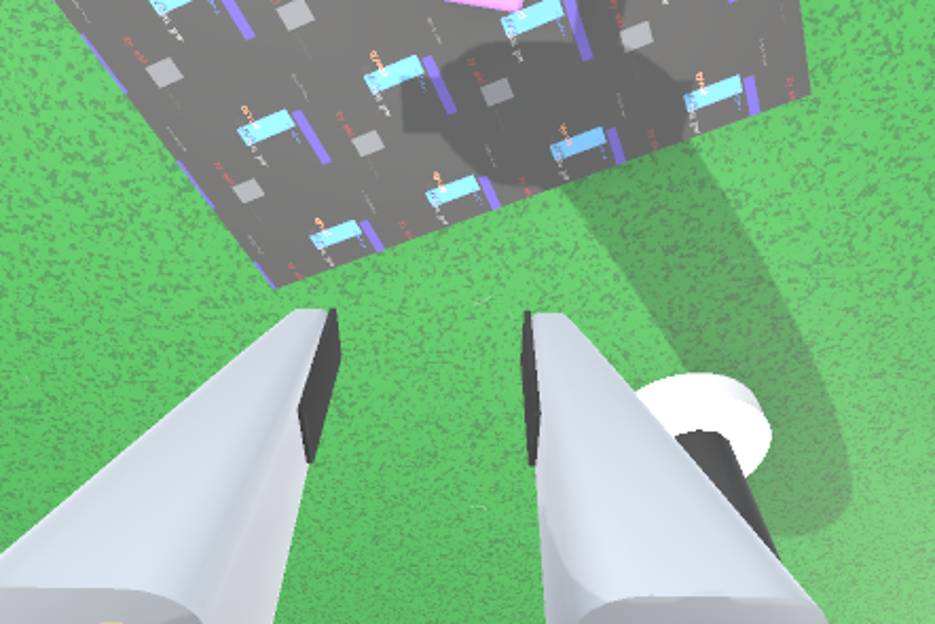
Q1. gripper axis vs the book: inside 40 mm? (yes/no)
A1. Yes.

Q2. Forward gap along the tool axis between gripper tips and the book?
A2. About 162 mm.

